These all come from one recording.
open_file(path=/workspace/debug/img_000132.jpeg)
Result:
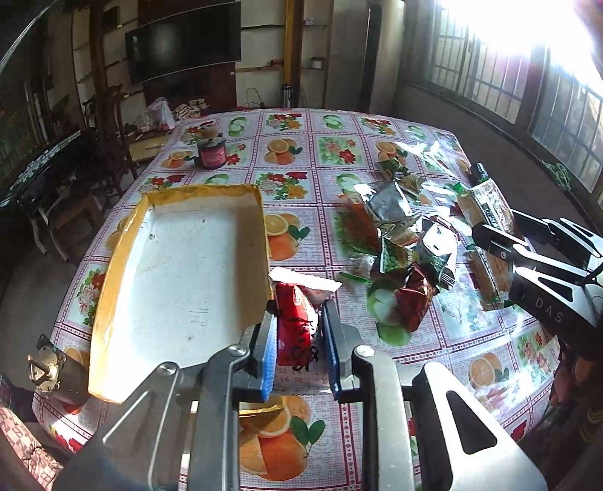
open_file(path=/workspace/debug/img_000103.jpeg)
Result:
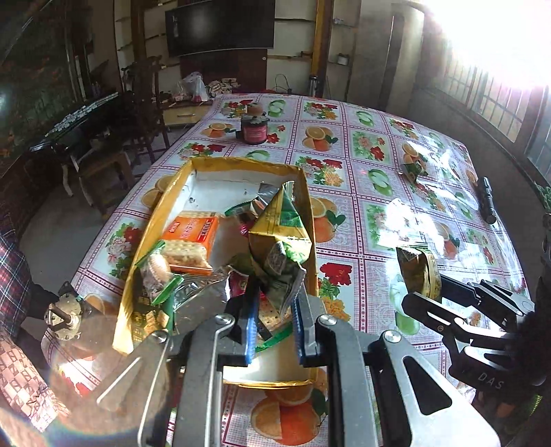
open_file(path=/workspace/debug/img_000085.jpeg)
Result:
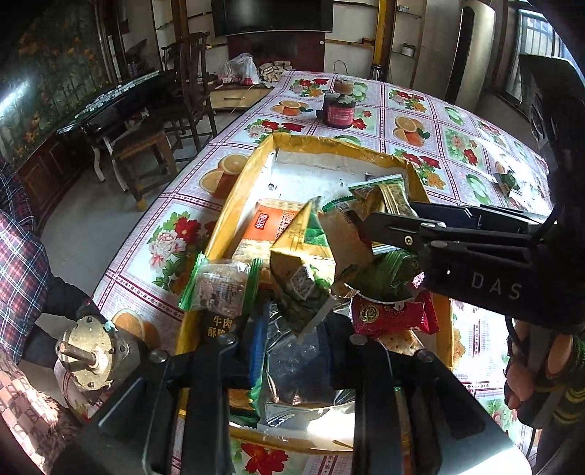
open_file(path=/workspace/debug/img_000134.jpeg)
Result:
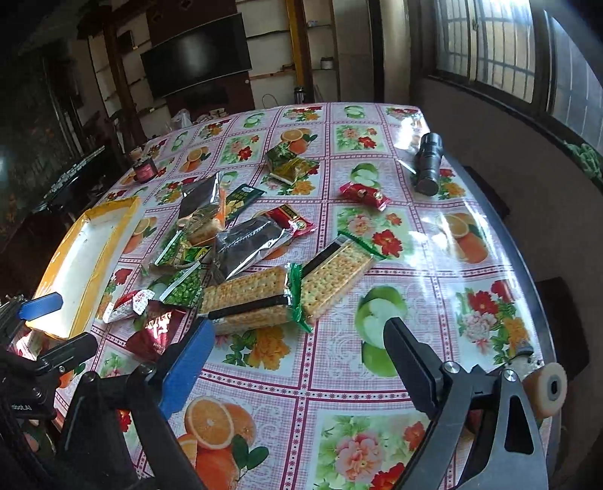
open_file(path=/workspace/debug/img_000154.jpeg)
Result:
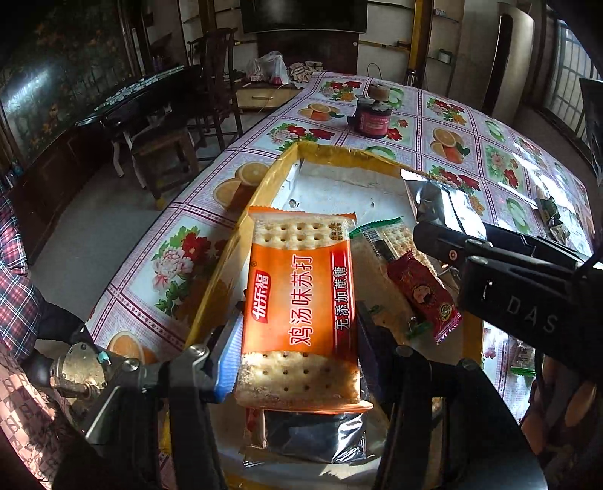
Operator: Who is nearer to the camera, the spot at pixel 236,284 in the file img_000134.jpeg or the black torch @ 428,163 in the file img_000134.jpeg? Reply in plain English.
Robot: The spot at pixel 236,284 in the file img_000134.jpeg is closest.
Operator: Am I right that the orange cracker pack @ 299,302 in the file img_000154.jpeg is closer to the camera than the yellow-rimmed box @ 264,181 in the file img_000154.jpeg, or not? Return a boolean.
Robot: True
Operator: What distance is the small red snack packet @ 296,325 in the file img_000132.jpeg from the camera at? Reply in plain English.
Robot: 100 mm or so.
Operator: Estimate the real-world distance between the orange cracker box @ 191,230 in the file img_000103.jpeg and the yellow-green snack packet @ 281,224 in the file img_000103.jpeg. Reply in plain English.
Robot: I get 146 mm.
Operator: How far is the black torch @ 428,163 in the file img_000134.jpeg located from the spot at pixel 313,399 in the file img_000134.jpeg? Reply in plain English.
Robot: That's roughly 351 mm.
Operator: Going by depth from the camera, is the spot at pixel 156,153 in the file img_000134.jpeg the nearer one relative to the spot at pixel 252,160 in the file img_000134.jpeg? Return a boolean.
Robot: False
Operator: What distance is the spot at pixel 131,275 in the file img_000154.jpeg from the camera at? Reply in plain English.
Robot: About 183 mm.
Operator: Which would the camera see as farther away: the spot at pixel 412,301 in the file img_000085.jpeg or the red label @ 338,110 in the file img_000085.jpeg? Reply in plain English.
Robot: the red label @ 338,110 in the file img_000085.jpeg
